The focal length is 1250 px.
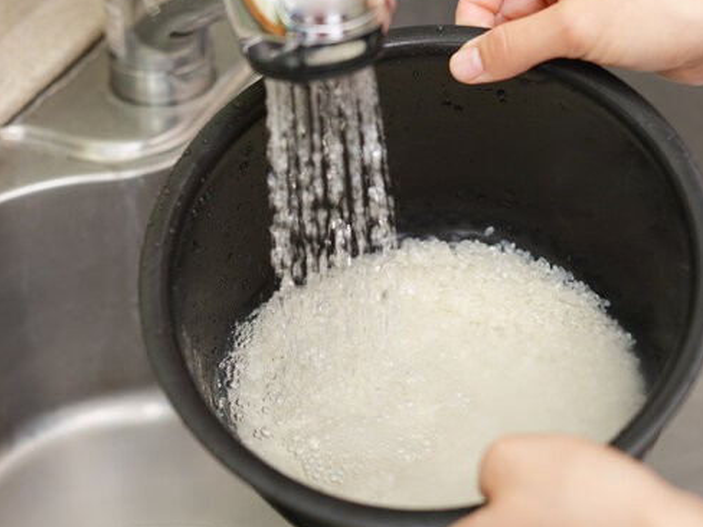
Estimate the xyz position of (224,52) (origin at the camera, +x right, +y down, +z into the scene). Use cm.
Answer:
(-9, -15, 88)

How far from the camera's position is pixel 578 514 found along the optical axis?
484 mm

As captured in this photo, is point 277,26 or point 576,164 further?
point 576,164

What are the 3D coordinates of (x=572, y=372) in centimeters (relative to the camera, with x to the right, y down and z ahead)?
(11, 5, 63)

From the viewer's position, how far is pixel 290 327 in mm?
658

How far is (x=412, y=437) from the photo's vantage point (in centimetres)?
62

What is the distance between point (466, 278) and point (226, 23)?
1.02 ft

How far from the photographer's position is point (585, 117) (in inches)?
24.4

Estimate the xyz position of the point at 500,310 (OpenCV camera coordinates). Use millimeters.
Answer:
(81, 25, 680)

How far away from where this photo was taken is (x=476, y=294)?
0.69 m

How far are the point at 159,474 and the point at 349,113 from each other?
0.35 meters

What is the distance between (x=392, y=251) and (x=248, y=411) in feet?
0.47

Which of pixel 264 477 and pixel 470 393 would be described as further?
pixel 470 393

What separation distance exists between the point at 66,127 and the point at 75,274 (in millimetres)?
98

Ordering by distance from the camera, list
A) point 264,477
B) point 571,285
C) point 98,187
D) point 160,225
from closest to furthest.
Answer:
point 264,477 < point 160,225 < point 571,285 < point 98,187

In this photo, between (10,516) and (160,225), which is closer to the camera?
(160,225)

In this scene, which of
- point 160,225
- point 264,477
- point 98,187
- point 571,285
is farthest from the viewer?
point 98,187

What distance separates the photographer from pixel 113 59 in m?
0.83

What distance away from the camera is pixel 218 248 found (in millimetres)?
618

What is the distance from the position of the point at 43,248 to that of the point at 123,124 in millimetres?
97

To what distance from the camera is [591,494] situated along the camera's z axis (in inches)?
19.0

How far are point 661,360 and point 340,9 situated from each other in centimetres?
23

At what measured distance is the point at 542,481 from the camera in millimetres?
487
